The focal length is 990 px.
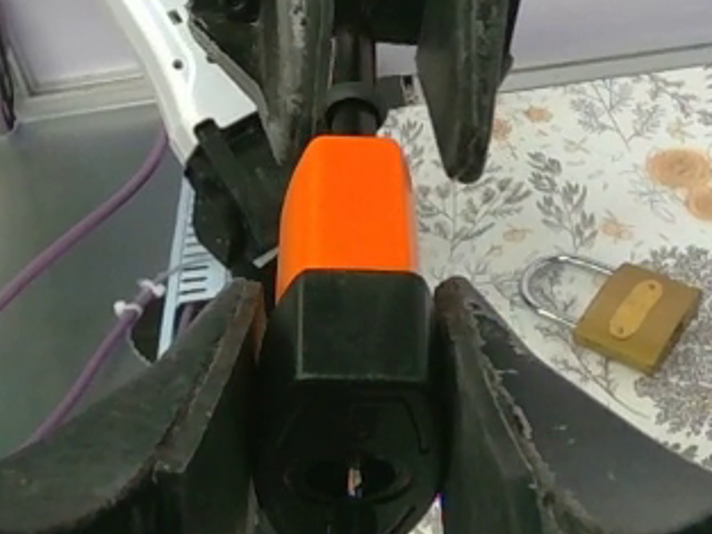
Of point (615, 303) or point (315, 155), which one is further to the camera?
point (615, 303)

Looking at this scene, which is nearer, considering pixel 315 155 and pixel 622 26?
pixel 315 155

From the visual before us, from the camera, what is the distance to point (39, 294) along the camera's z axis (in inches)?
26.53

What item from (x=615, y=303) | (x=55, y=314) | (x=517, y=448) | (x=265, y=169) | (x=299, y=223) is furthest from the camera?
(x=55, y=314)

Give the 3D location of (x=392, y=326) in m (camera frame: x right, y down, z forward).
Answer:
(0.004, 0.007, 0.113)

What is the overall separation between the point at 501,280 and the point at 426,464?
51.5 cm

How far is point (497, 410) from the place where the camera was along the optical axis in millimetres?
93

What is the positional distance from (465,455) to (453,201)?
0.593 metres

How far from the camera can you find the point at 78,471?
77mm

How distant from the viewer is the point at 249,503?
4.61 inches

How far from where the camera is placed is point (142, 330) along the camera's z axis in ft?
2.084

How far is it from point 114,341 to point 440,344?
0.534m

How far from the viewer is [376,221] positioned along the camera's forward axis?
0.407 ft

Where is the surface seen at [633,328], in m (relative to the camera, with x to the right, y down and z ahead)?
(0.156, 0.034, 0.558)

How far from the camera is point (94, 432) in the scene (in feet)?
0.290

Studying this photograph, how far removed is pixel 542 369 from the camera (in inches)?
4.13

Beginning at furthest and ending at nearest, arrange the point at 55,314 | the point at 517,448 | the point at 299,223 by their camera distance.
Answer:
the point at 55,314 → the point at 299,223 → the point at 517,448

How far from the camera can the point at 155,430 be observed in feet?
0.290

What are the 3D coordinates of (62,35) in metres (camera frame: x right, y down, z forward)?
(-0.251, -0.198, 0.825)

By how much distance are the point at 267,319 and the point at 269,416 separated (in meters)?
0.020

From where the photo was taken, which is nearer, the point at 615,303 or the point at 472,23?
the point at 472,23

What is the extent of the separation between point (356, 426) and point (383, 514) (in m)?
0.013

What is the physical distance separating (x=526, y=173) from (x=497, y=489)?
0.629 m
